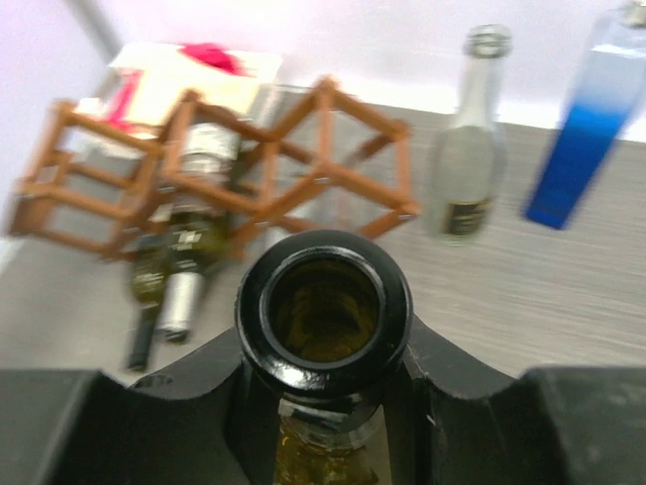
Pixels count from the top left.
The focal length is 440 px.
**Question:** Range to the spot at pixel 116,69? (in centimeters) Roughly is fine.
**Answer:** 79

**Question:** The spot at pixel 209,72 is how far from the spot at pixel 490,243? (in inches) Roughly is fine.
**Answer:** 20

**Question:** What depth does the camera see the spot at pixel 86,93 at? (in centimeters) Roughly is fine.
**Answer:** 89

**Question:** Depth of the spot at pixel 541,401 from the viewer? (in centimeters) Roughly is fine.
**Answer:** 3

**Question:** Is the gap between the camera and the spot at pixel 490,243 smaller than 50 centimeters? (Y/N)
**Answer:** N

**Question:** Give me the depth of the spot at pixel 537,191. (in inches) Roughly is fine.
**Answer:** 21

